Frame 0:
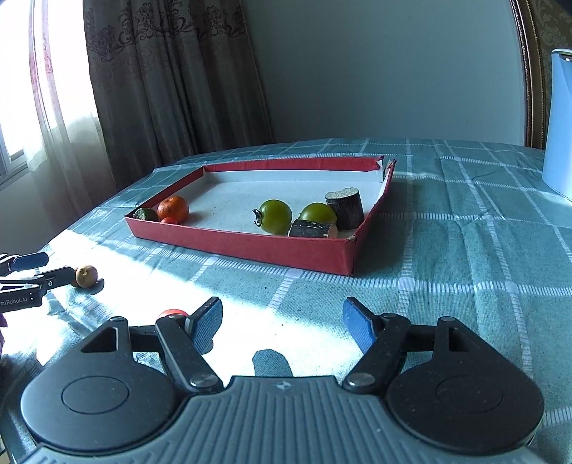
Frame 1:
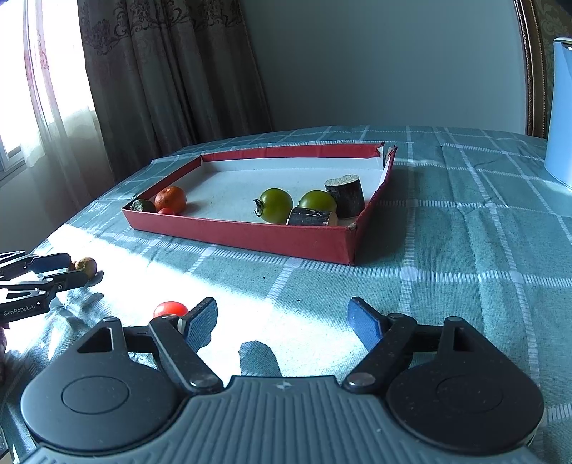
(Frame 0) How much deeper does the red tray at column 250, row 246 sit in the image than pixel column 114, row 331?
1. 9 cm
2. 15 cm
2.
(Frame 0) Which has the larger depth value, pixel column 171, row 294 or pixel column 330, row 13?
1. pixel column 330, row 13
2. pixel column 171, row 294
1.
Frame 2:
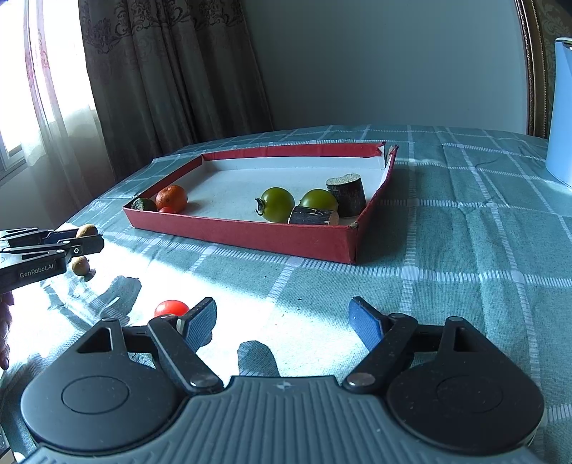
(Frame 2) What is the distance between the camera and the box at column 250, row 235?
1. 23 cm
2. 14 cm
1.
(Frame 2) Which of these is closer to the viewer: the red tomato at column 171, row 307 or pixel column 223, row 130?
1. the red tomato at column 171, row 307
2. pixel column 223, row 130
1.
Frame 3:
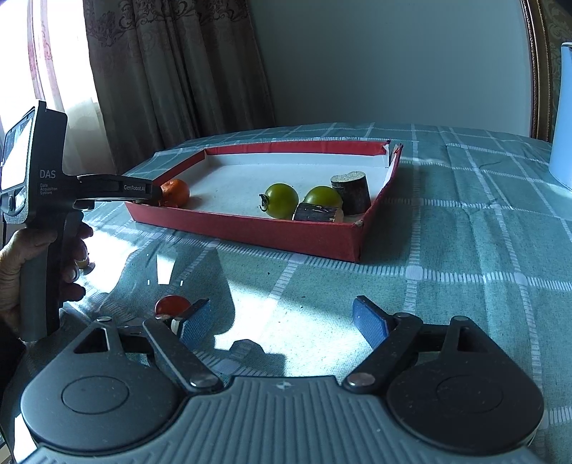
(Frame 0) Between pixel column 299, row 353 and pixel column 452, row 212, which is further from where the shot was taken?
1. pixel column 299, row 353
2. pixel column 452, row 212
2.
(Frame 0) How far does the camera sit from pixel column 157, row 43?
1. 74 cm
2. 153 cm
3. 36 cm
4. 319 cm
1.
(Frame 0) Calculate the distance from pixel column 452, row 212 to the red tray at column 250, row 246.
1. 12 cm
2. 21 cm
2.
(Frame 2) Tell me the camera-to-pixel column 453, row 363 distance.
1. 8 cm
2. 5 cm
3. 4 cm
2.
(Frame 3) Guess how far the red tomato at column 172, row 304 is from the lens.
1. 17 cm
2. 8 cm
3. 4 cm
1.
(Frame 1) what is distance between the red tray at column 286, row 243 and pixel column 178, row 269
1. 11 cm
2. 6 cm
1.
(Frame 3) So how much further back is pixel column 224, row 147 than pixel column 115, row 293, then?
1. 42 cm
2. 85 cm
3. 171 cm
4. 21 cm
4.
